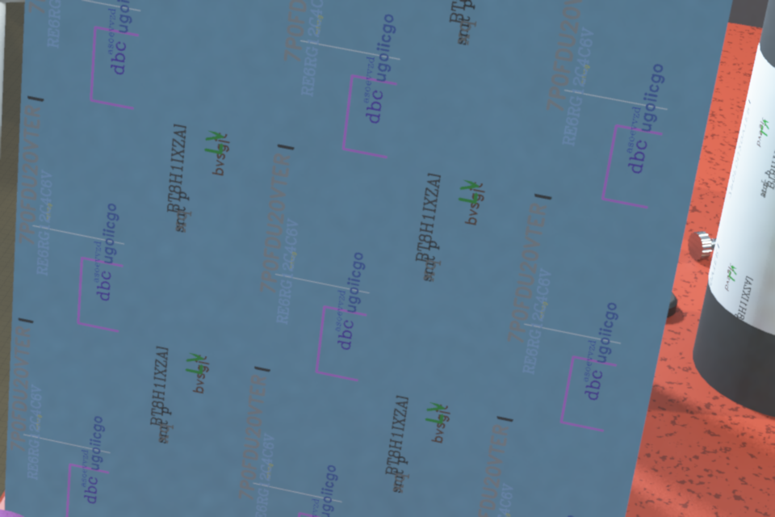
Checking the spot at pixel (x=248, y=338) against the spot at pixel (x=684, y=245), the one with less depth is the spot at pixel (x=248, y=338).
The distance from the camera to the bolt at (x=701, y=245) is 107.5 cm.
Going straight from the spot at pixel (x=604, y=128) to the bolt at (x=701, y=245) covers 49.0 cm.
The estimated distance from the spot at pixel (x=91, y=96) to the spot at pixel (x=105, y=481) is 13.2 cm.
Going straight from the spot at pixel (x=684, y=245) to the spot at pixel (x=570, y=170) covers 50.2 cm.
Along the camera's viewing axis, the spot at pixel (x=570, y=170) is 60.3 cm out.
